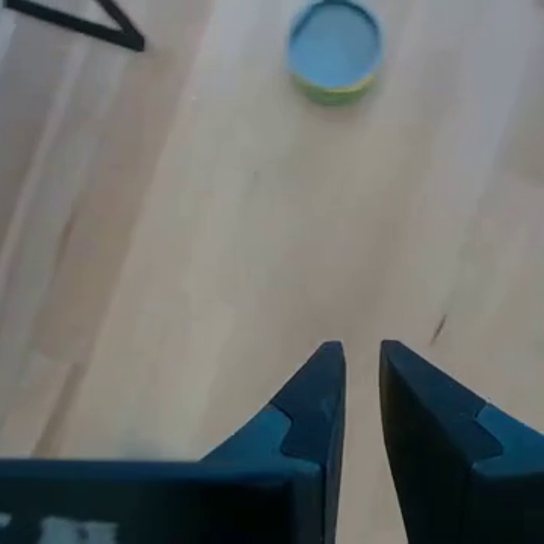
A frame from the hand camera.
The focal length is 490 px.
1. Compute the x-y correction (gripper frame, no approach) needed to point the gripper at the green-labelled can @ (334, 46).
Right: 0.005 m, then up: 0.091 m.
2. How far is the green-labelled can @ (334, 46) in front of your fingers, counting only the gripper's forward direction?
0.277 m.
